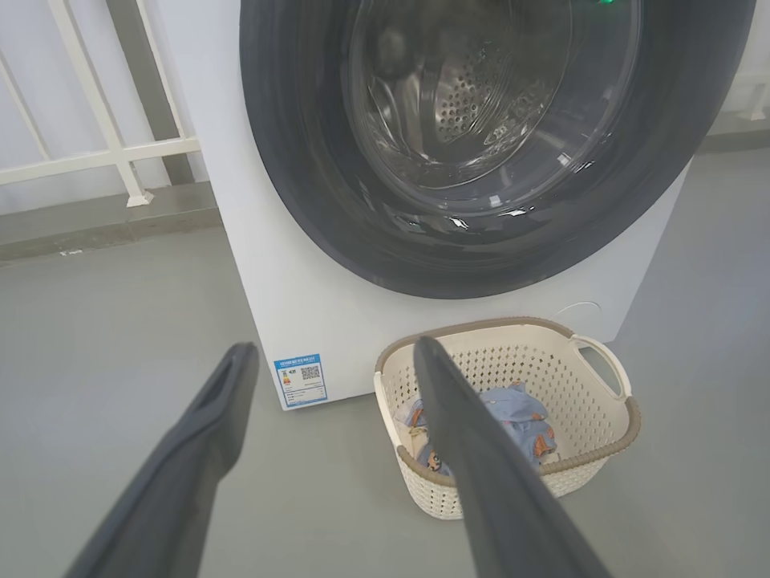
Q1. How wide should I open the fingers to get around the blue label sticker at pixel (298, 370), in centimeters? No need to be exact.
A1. 6

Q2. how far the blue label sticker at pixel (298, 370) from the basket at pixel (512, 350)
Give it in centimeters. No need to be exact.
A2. 32

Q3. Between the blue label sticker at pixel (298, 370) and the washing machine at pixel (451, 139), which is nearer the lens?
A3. washing machine

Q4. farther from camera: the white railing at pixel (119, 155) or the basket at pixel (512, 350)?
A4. white railing

